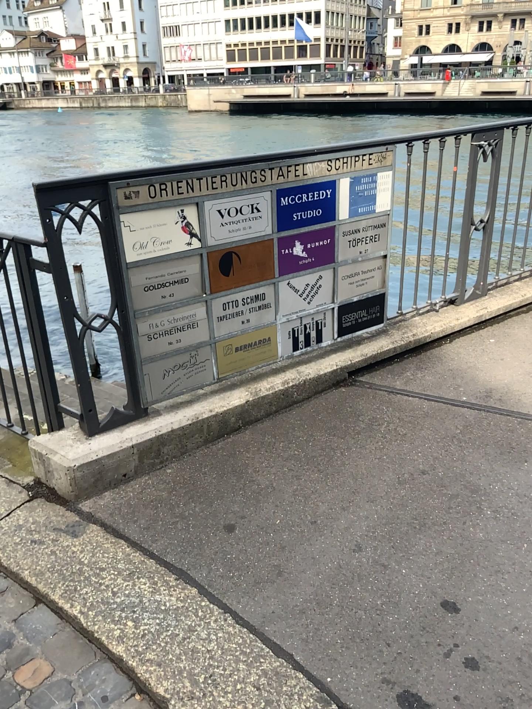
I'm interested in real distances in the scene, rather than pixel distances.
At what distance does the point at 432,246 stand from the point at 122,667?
8.24 ft

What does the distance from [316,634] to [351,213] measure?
182 centimetres

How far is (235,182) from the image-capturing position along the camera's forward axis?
7.82 ft

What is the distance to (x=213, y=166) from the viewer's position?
2.33 meters

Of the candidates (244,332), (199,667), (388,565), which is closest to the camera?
(199,667)

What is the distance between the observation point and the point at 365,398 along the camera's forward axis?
113 inches

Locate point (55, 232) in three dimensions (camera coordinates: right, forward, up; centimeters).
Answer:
(-73, 207, 40)

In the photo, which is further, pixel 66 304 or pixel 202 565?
pixel 66 304

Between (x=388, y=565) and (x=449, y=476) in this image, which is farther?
(x=449, y=476)

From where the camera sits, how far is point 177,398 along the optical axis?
8.39 ft

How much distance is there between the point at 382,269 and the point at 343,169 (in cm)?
59

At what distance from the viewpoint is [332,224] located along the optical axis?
273 centimetres

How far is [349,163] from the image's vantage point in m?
2.68

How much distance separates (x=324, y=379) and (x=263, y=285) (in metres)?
0.61

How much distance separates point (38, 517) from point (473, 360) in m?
2.25

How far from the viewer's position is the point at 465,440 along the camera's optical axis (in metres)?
2.50

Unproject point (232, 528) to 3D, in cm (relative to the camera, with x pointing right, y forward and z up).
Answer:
(-12, 214, -66)

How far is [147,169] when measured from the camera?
2.19 m

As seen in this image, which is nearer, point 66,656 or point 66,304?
point 66,656

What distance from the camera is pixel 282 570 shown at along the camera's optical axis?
76.4 inches

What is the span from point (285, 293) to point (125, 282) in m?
0.78

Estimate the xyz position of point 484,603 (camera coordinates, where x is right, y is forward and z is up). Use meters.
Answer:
(0.66, 1.77, -0.77)

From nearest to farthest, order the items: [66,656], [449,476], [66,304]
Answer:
[66,656] < [66,304] < [449,476]
